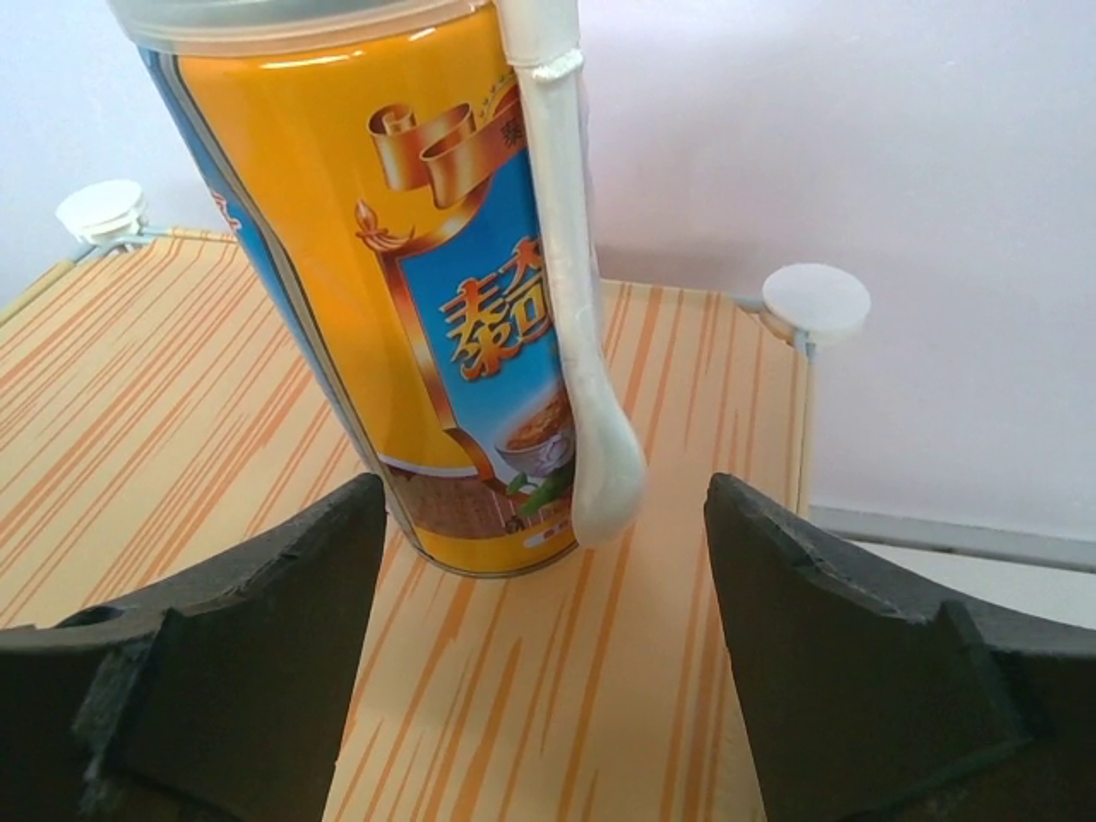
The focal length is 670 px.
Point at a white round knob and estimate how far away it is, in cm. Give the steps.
Position in the image: (816, 298)
Endpoints: (779, 270), (859, 328)
Span in the image = √((859 − 779)² + (328 − 270)²) = 99 px
True span ≈ 3.6 cm
Depth = focal length × true span / span in the image = 670 × 3.6 / 99 = 24.4 cm
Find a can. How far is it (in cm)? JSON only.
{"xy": [363, 154], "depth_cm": 9.1}
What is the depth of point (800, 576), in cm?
9.5
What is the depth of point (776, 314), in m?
0.229
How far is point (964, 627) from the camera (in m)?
0.068
